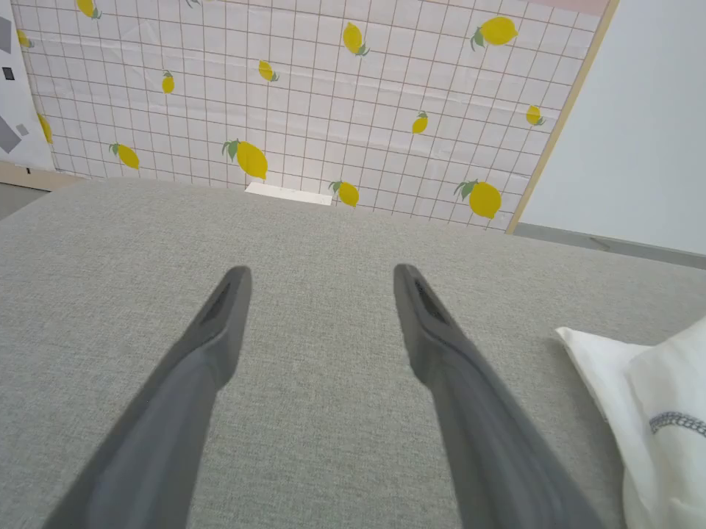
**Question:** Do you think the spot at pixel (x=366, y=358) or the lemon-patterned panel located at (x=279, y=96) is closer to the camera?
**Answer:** spot at pixel (x=366, y=358)

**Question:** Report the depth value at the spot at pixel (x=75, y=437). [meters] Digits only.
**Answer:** 0.162

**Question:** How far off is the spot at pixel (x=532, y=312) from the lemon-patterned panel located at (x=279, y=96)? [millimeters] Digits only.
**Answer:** 709

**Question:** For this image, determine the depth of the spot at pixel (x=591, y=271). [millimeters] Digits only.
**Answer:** 383

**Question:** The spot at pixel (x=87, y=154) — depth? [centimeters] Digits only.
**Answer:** 87.8

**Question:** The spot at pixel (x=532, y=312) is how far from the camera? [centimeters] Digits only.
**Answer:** 30.4

